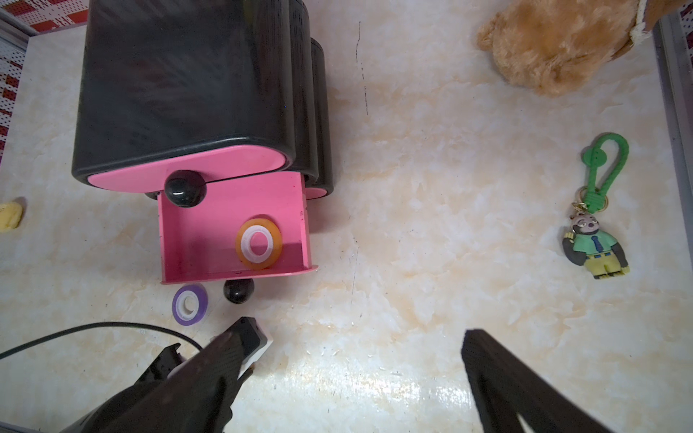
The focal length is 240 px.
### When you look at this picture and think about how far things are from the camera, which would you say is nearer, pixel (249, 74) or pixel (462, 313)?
pixel (249, 74)

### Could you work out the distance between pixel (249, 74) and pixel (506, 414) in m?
0.234

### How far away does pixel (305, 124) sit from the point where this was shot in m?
0.245

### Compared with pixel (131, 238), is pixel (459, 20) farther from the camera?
No

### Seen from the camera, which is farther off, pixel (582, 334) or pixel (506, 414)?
pixel (582, 334)

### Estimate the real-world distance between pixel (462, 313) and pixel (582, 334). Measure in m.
0.123

